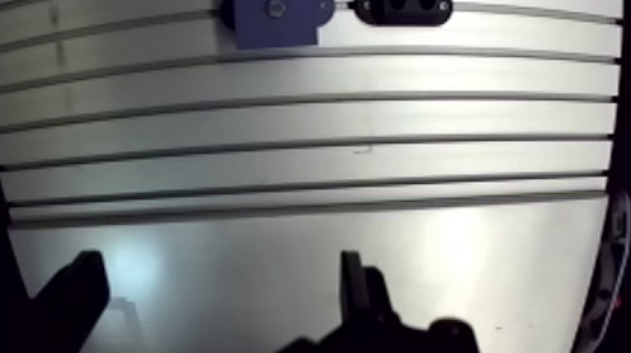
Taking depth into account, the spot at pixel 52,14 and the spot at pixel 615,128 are seventy centimetres apart.
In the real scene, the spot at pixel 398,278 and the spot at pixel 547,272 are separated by twenty-one centimetres, point to point.
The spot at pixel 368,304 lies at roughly thirteen centimetres from the camera.
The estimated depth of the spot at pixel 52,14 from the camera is forty-seven centimetres.
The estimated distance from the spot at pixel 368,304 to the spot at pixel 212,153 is forty-three centimetres.
